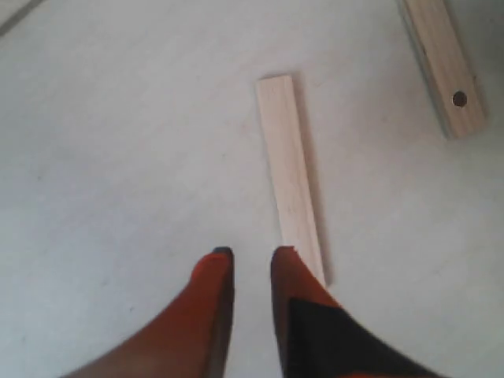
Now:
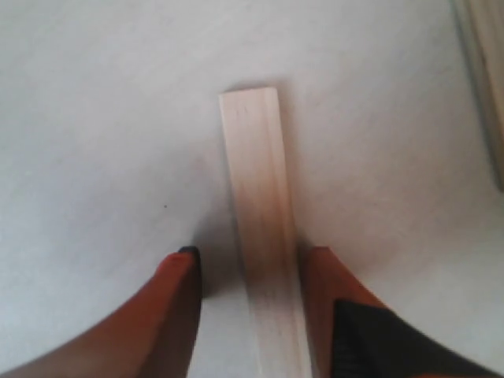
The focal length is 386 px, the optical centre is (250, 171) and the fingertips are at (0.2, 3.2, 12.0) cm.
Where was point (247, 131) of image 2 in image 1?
[275, 106]
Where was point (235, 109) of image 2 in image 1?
[266, 92]
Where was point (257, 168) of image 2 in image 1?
[282, 135]
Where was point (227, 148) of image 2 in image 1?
[263, 121]
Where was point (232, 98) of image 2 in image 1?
[264, 84]
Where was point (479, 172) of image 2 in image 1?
[430, 125]
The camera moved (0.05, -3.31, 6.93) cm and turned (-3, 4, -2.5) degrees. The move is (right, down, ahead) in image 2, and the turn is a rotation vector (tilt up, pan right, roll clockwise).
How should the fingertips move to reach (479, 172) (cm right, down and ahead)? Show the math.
Match in image 1: (430, 125)
Lens distortion: small
Without the rotation = (430, 125) rotated by (3, -4, 2.5) degrees = (402, 113)
Parallax in x = 402 - 479 = -77 px
Pixels from centre = 402 - 250 = 152 px
Depth = (focal length * move right - pixels from centre * move ahead) / parallax = (386 * 0.05 - 152 * 6.93) / (-77) = (19.3 - 1053.36) / (-77) = -1034.06 / (-77) = 13.4 cm
Right of the camera ~ 7.8 cm
Down from the camera ~ 0.0 cm
Offset = (right, down, depth) - fingertips = (7.8, 0.0, 13.4) - (0.2, 3.2, 12.0) = (7.6, -3.2, 1.4) cm
Between the fingers? no
